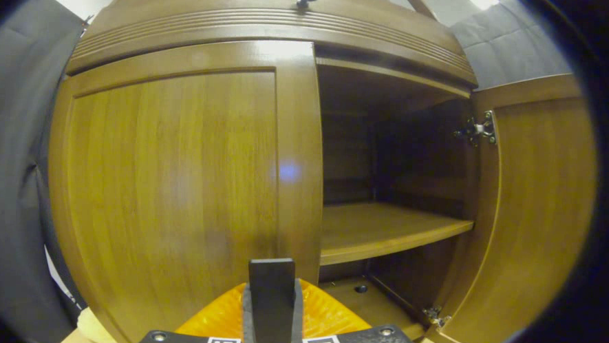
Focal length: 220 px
Prompt: Check: the surface at x=421, y=167 nearer than 90 centimeters to camera? Answer in JSON.
Response: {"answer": true}

Prompt: The surface at x=394, y=221 is how far from the camera? Report lengths in cm. A rough figure will do. Answer in JSON.
Response: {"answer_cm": 35}

Prompt: What's the depth to the surface at x=390, y=268? Report lengths in cm. A rough figure will do. Answer in JSON.
Response: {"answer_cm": 52}

